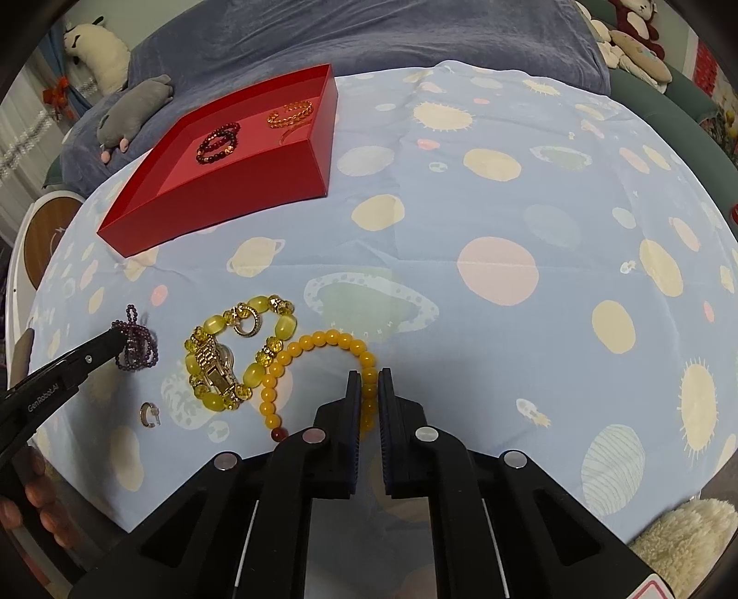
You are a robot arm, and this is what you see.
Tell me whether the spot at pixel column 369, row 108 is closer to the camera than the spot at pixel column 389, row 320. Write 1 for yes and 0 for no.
0

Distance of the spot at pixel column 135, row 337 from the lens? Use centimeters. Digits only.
15.0

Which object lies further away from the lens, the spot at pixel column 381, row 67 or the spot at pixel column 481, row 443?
spot at pixel column 381, row 67

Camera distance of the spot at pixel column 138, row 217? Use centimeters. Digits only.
17.6

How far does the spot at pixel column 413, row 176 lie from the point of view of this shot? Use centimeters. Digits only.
19.3

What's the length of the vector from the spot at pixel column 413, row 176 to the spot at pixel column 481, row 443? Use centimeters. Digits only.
17.9

